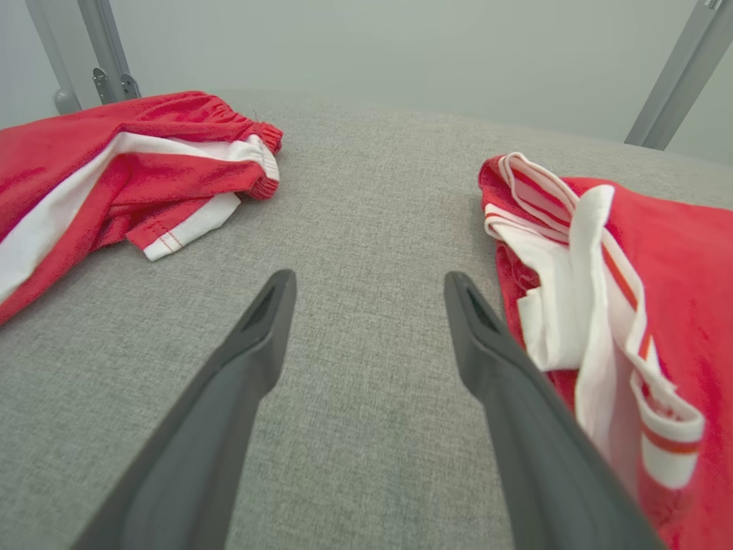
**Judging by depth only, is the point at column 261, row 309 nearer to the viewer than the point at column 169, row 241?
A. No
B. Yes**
B

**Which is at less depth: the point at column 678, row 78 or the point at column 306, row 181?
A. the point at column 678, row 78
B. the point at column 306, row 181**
B

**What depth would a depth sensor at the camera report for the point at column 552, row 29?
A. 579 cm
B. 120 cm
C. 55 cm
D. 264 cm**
C

